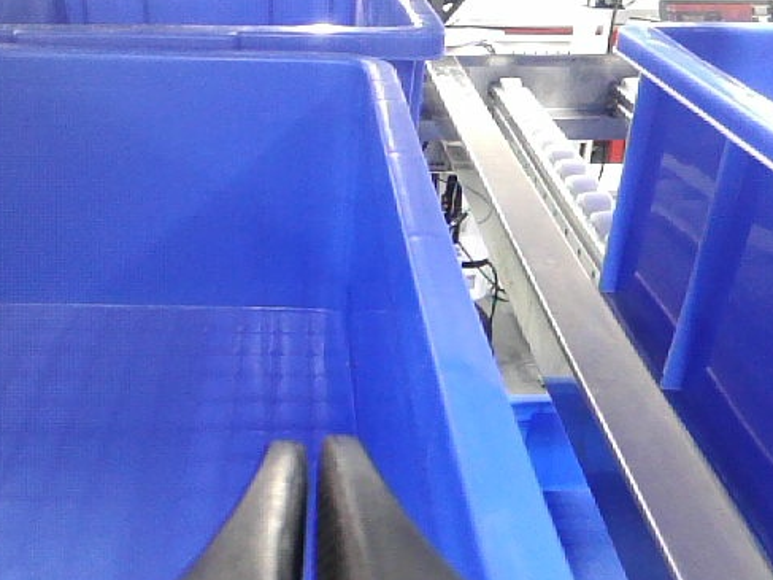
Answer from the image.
The glossy blue plastic block at column 723, row 262 is located 32.2 centimeters from the end effector's fingertips.
